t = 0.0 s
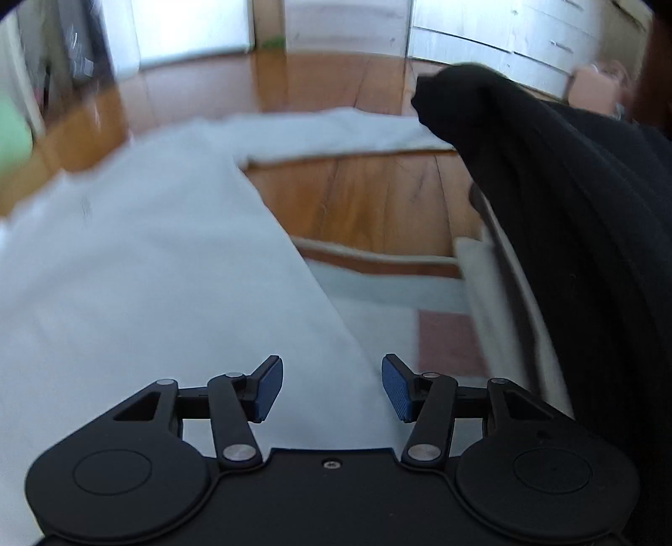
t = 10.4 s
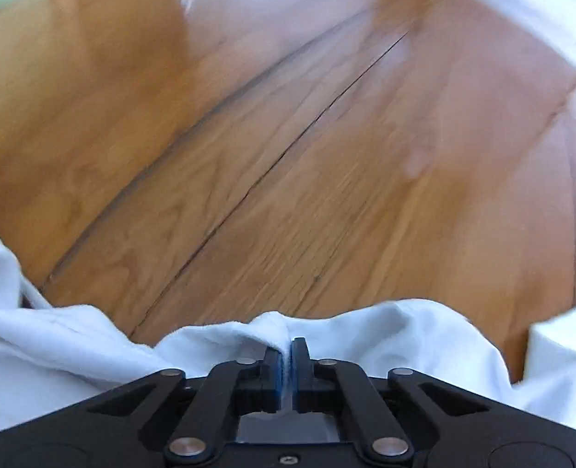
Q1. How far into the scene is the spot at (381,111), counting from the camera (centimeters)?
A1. 28.6 cm

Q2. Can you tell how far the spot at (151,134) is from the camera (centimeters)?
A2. 24.5 cm

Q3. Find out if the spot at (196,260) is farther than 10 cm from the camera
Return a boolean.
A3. true

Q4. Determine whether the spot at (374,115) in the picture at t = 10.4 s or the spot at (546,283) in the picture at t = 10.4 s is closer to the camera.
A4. the spot at (546,283) in the picture at t = 10.4 s

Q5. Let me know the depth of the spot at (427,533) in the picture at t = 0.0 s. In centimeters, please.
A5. 3.5 cm

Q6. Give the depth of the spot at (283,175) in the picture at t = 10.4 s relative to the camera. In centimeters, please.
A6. 23.4 cm

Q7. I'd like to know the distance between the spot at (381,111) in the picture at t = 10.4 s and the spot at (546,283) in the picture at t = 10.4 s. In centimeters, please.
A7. 20.8 cm

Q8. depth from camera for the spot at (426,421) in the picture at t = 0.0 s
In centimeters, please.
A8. 6.7 cm

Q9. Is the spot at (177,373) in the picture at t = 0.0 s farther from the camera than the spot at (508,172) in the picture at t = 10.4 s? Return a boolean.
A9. false

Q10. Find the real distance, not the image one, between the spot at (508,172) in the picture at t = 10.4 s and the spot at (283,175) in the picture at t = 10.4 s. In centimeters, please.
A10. 21.9 cm

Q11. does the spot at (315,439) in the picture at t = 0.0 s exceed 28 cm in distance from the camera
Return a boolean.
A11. false

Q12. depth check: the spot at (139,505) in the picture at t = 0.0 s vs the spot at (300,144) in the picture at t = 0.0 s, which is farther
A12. the spot at (300,144) in the picture at t = 0.0 s

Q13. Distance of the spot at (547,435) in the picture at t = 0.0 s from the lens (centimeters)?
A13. 5.3 cm

